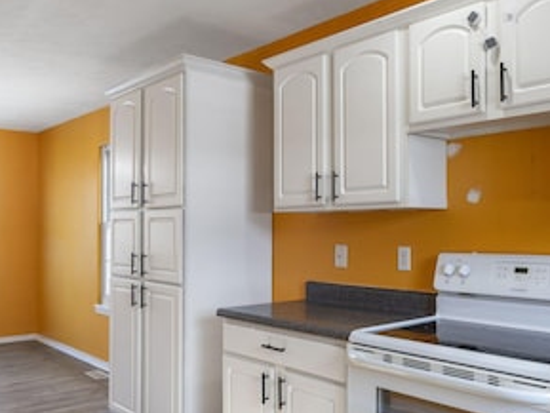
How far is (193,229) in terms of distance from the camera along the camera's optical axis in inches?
129

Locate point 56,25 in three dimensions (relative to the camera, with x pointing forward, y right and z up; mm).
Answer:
(3465, -1276, 1045)

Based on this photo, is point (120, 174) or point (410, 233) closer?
point (410, 233)

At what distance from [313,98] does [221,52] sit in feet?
4.34

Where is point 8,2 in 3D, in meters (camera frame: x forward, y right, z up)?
(3.13, -1.40, 1.06)

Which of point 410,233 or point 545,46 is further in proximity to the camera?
point 410,233

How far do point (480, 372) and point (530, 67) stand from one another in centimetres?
108

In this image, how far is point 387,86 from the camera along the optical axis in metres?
2.52

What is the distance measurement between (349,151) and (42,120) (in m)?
4.67

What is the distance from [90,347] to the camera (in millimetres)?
5702

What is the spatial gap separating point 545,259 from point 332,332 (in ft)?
2.87

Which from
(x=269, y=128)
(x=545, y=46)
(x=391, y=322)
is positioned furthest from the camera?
(x=269, y=128)

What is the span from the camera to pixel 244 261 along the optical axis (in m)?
3.48

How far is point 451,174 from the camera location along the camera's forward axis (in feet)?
8.61

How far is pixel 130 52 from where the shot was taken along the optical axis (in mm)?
3942

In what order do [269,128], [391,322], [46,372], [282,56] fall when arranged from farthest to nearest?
[46,372] > [269,128] > [282,56] > [391,322]

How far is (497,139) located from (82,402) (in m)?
3.64

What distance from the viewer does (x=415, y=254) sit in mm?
2757

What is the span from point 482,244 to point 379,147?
0.62 meters

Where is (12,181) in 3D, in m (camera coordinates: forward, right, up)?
(6.84, -3.08, 0.27)

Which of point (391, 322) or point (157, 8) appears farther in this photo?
point (157, 8)

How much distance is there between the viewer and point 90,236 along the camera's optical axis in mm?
5785

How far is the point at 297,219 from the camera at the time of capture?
11.3ft
